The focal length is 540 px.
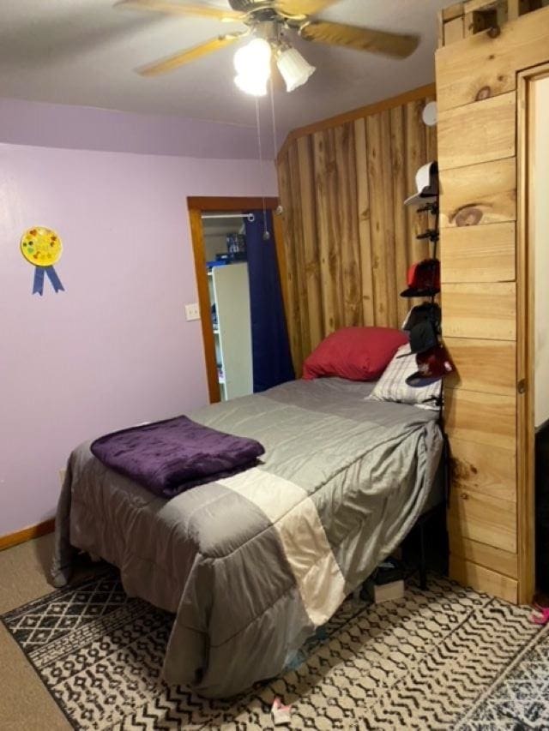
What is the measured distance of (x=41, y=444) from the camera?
3131 mm

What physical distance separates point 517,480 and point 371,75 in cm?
215

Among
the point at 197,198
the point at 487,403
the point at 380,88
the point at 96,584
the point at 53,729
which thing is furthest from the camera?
the point at 197,198

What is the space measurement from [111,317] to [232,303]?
1.45 meters

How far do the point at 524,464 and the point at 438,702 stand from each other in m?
0.89

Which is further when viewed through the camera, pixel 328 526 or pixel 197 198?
pixel 197 198

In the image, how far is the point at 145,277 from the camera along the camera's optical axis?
347cm

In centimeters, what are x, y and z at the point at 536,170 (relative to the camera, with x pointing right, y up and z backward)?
(97, 72, -200)

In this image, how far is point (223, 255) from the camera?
4.69 meters

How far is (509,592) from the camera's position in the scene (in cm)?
218

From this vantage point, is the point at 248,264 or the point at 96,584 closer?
the point at 96,584

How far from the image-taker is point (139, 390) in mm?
3516

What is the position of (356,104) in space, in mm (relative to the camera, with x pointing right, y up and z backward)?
(508, 1624, -3342)

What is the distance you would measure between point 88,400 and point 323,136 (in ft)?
7.74

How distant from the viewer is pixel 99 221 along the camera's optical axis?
10.7ft

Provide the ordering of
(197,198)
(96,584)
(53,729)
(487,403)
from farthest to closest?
(197,198) → (96,584) → (487,403) → (53,729)

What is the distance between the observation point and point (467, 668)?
186 centimetres

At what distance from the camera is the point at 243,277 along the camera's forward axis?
463cm

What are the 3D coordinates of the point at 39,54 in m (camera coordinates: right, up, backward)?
(-0.96, 1.28, -2.21)

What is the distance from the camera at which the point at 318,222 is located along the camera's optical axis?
154 inches

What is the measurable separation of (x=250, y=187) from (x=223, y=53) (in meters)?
1.64

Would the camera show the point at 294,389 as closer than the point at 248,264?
Yes

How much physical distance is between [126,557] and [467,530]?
1.41 metres
